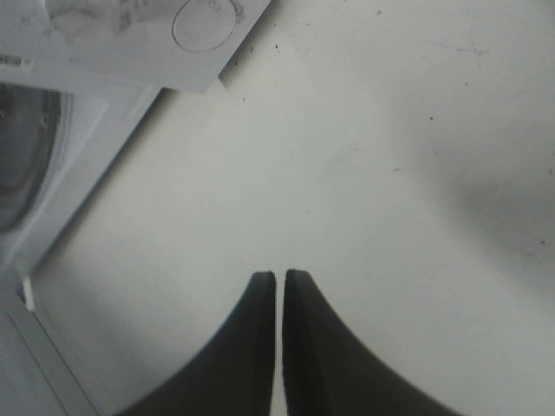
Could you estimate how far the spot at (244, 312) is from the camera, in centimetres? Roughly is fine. 9 cm or so.
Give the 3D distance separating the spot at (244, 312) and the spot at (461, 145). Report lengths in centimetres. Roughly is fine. 14 cm
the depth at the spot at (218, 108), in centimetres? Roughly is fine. I'd estimate 29 cm.
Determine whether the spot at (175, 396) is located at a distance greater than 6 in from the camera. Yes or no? No
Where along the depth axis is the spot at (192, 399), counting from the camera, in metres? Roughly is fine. The depth is 0.06 m.
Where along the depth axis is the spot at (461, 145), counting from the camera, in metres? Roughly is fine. Roughly 0.19 m.
